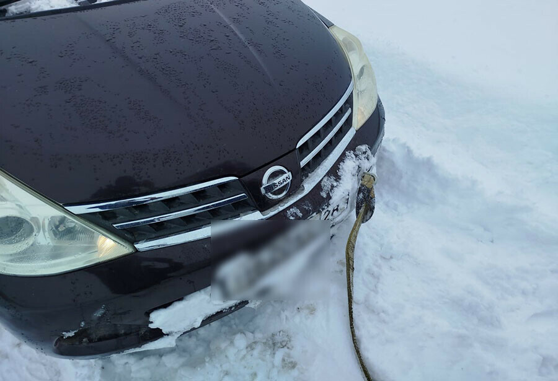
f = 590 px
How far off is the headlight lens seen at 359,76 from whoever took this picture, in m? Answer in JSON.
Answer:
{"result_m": 2.12}
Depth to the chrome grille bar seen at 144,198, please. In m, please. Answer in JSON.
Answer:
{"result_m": 1.49}
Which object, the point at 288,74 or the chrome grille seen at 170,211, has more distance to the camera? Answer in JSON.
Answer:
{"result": "point at 288,74"}
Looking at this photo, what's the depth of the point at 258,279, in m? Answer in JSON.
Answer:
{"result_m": 1.62}
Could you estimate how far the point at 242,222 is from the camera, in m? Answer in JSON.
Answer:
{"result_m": 1.59}
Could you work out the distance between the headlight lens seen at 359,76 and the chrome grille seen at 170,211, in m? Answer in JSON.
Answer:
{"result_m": 0.94}
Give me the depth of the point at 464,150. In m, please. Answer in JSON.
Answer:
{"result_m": 2.85}
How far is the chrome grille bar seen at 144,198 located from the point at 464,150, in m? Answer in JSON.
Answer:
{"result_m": 1.84}
